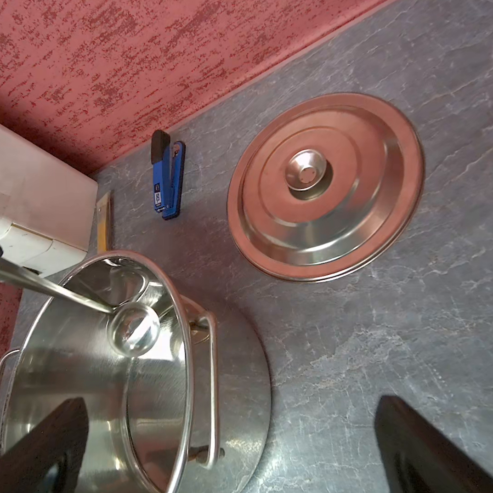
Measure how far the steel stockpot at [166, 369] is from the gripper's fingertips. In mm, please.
387 millimetres from the fingertips.
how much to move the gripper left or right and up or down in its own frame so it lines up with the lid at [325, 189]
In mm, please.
The alignment correction needed for the lid at [325, 189] in the gripper's own frame is 122 millimetres right and 34 millimetres down.
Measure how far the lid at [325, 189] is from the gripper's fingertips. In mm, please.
340 millimetres from the fingertips.
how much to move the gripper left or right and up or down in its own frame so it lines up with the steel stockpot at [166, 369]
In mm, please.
The gripper should go 91 millimetres left and 270 millimetres down.
